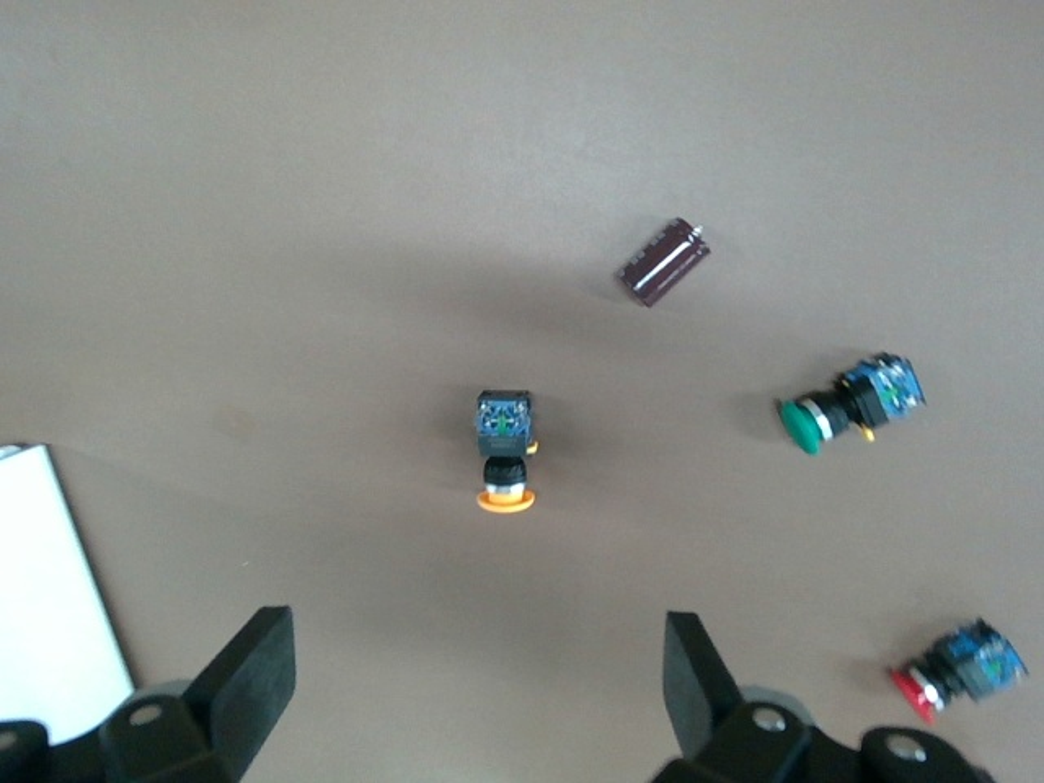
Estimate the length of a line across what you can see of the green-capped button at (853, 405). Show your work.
Real size ≈ 8.3 cm
Edges: (790, 437), (915, 375)
Size in pixels = √((915 - 790)² + (437 - 375)²) = 140 px
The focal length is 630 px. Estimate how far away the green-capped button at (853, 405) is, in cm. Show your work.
Depth = focal length · real size / size in pixels = 630 · 8.3 / 140 = 37.4 cm
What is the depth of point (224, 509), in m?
0.47
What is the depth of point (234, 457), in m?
0.46
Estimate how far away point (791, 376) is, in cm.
41.8
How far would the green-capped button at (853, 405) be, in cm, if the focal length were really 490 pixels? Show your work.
Depth = focal length · real size / size in pixels = 490 · 8.3 / 140 = 29.1 cm
